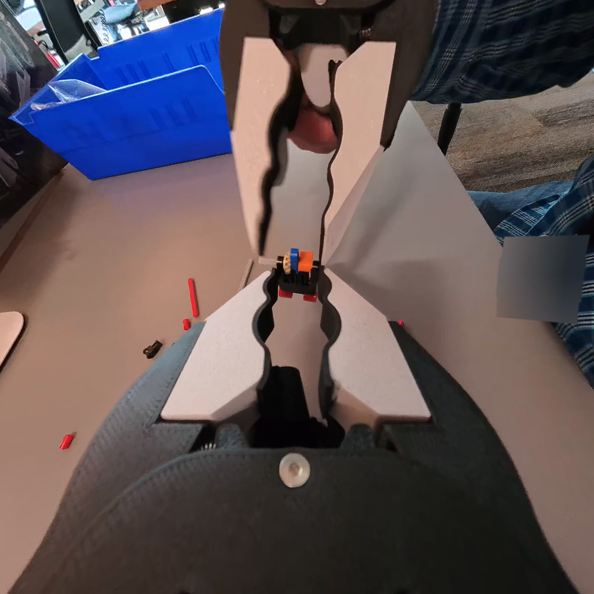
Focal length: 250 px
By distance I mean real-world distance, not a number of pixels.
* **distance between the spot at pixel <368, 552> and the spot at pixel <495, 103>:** 86.2 inches
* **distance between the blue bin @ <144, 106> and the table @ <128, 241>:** 6.5 inches
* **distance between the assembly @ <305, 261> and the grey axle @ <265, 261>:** 1.1 inches
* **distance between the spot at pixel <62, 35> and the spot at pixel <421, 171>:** 94.9 inches
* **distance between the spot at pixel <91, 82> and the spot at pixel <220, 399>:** 24.8 inches
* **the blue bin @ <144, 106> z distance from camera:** 12.0 inches
